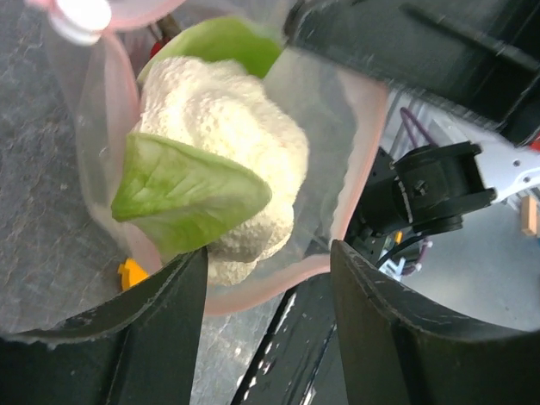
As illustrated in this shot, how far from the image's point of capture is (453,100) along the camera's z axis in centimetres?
12.9

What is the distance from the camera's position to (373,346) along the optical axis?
8.4cm

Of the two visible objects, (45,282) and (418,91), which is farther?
(45,282)

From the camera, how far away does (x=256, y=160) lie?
14.4cm

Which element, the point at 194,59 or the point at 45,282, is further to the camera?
the point at 45,282

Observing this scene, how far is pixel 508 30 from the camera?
0.398ft

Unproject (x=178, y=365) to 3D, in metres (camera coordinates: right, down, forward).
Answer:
(-0.025, 0.044, 0.100)

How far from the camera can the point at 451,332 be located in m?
0.062

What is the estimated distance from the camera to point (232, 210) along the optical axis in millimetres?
130

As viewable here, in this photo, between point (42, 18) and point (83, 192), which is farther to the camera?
point (42, 18)

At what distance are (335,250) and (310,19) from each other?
7.6 cm

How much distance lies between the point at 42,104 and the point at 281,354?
31.1 cm

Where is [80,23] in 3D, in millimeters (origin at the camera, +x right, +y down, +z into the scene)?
(-58, -54, 113)

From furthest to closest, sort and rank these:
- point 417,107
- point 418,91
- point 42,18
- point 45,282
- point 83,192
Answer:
point 417,107 > point 42,18 > point 83,192 > point 45,282 > point 418,91

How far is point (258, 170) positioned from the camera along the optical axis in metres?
0.143

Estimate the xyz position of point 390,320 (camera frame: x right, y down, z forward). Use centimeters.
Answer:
(2.4, 2.4, 7.4)

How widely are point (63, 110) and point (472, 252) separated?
1.897 ft

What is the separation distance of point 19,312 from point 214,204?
22.6cm

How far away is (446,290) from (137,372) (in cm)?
53.2

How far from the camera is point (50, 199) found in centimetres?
29.7

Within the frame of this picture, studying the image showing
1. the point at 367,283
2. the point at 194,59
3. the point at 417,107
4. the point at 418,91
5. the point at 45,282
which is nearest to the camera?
the point at 367,283

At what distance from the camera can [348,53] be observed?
0.386ft

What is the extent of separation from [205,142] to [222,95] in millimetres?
22
